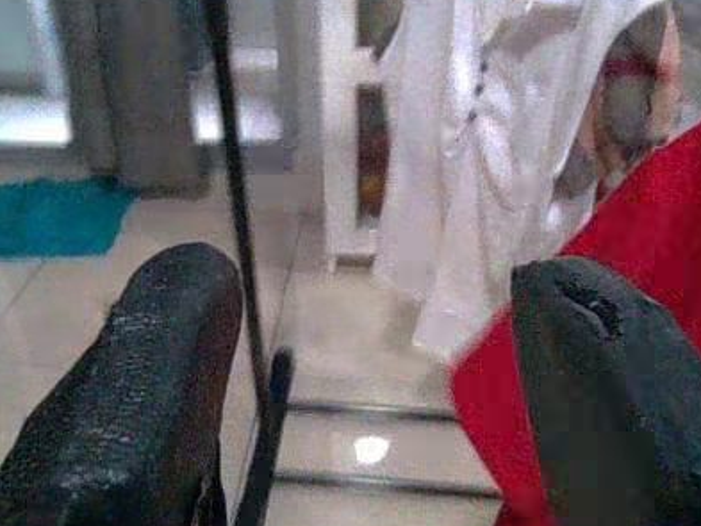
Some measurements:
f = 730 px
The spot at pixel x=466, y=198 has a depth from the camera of 77.4 centimeters.
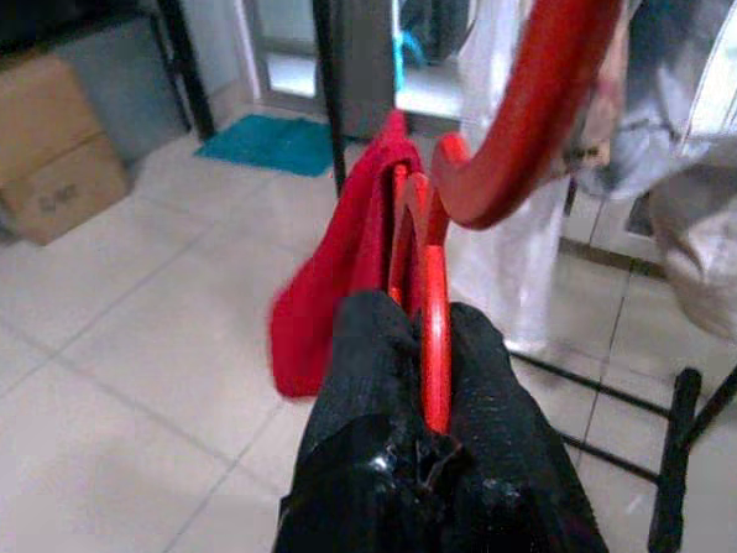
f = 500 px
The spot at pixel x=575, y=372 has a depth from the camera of 92.3 centimeters.
